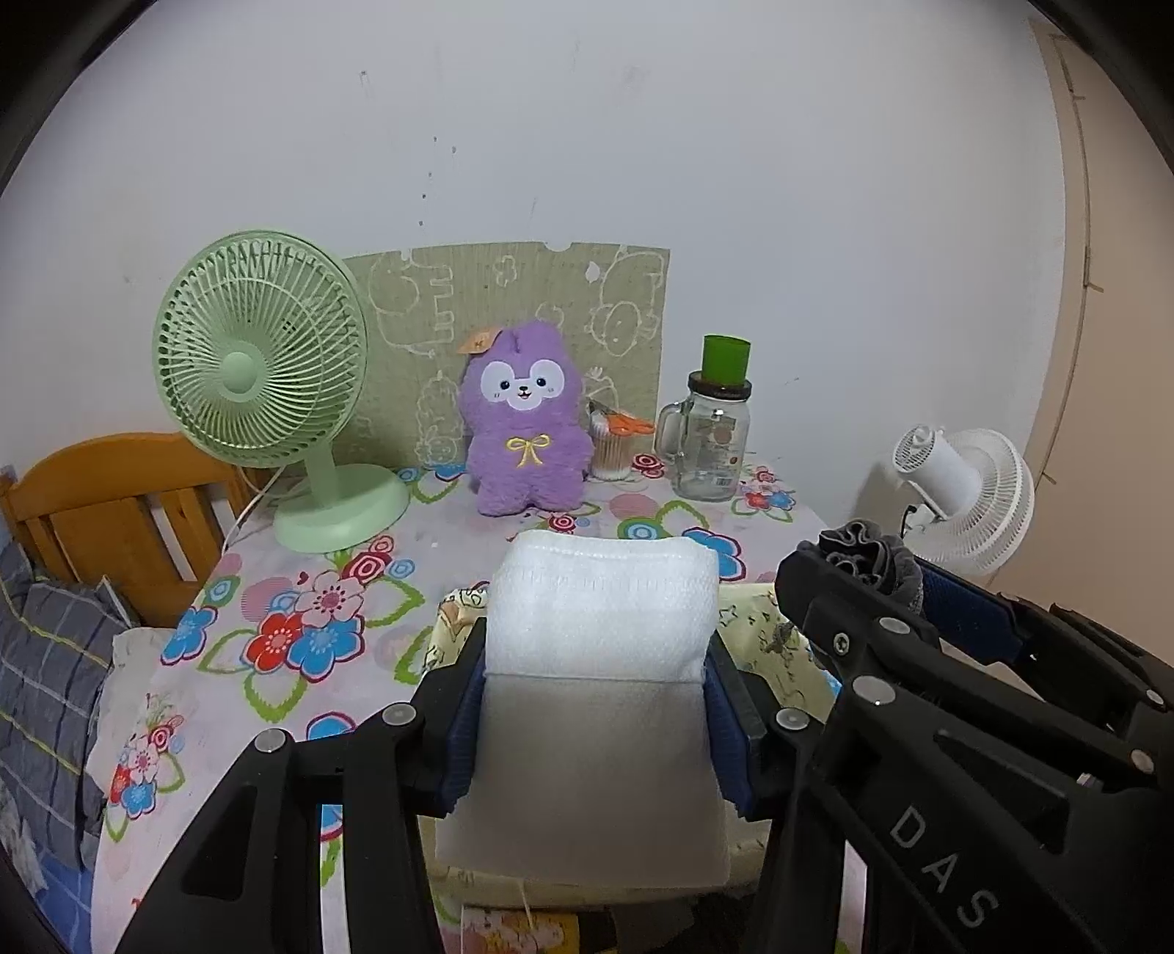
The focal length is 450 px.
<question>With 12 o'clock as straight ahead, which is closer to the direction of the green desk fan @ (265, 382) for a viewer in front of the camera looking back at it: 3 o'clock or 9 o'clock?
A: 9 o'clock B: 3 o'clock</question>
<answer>B</answer>
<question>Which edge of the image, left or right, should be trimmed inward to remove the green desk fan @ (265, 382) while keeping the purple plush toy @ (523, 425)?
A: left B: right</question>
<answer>A</answer>
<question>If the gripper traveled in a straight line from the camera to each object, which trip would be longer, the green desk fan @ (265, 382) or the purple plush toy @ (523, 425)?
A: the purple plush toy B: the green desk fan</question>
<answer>A</answer>
